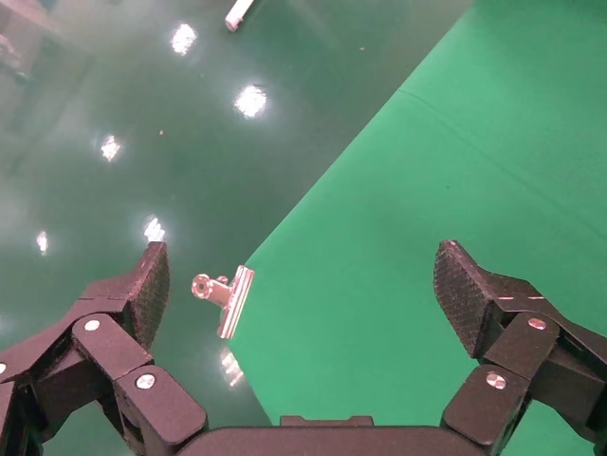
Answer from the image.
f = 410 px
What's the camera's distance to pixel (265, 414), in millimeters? Approx. 399 millimeters.
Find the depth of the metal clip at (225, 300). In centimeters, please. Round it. Approx. 43 centimeters.
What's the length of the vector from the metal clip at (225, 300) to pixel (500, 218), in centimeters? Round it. Approx. 27 centimeters.
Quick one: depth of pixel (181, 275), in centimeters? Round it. Approx. 51 centimeters.
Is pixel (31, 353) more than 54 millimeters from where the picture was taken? Yes.
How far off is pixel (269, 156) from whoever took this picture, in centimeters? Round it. Approx. 46 centimeters.
